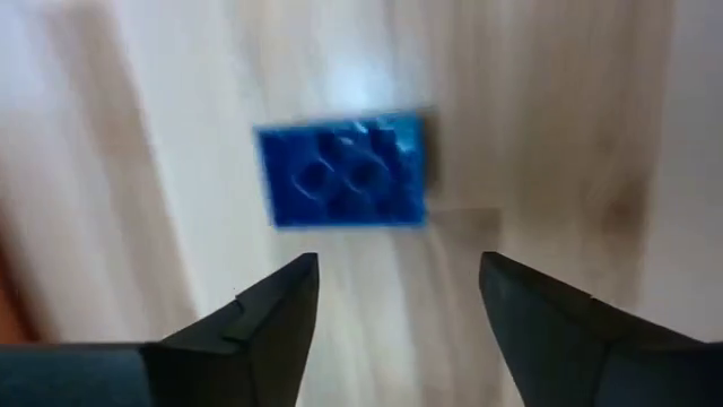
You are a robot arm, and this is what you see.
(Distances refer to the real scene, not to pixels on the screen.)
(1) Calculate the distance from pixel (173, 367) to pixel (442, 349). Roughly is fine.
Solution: 12 cm
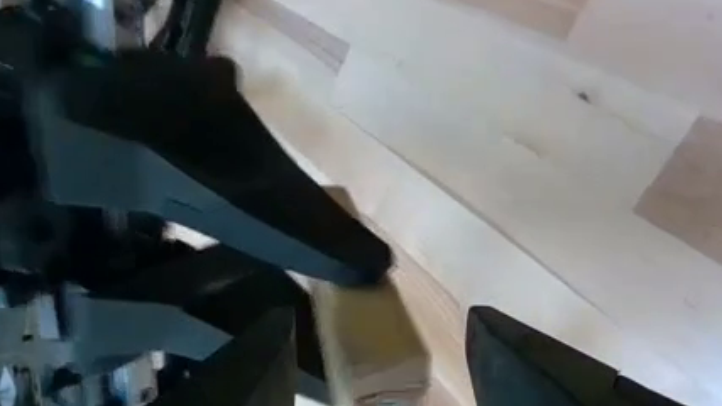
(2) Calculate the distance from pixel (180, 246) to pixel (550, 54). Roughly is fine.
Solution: 21 cm
